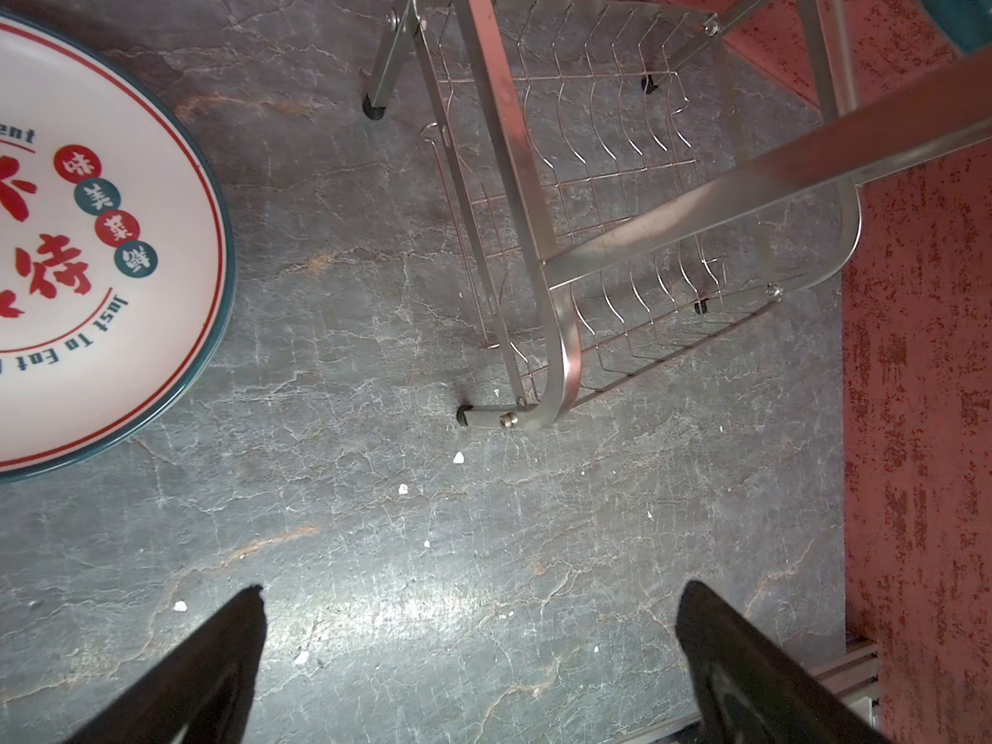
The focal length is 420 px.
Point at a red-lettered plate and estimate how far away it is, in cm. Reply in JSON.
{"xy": [10, 258], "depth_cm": 19.8}
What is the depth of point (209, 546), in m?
0.253
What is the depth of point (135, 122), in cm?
21.5
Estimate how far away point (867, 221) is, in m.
0.653
